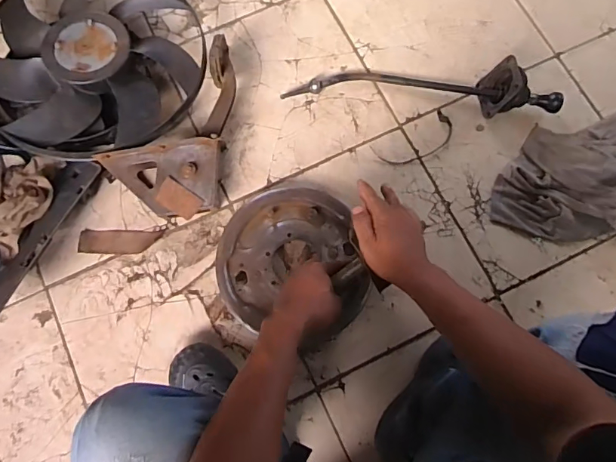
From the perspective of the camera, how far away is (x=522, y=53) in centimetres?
102.5

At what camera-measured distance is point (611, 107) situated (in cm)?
98.6

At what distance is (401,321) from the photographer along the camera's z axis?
84.7 centimetres

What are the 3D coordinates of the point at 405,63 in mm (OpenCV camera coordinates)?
(217, -374, 1013)

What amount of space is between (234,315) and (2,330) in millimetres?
421

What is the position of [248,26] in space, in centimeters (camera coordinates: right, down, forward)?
(-13.5, -46.4, 102.5)

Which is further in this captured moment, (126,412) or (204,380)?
(204,380)

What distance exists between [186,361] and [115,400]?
33.6cm

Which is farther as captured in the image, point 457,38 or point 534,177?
point 457,38

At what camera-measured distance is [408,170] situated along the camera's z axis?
3.089ft

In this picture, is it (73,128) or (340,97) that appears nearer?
(73,128)

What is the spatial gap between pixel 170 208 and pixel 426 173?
52.2 centimetres

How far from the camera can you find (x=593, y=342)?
468mm

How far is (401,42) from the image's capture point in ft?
3.370

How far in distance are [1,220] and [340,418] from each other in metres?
0.691

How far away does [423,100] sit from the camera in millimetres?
985

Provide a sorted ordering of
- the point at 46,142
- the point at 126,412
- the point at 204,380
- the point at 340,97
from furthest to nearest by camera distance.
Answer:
1. the point at 340,97
2. the point at 46,142
3. the point at 204,380
4. the point at 126,412

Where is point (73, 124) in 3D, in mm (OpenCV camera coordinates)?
(-448, -203, 852)

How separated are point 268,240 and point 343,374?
28.3cm

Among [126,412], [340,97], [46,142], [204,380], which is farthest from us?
[340,97]

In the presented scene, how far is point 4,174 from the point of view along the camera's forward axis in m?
0.827

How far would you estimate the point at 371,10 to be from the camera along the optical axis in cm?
104.6

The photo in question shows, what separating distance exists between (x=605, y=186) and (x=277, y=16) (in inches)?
30.41
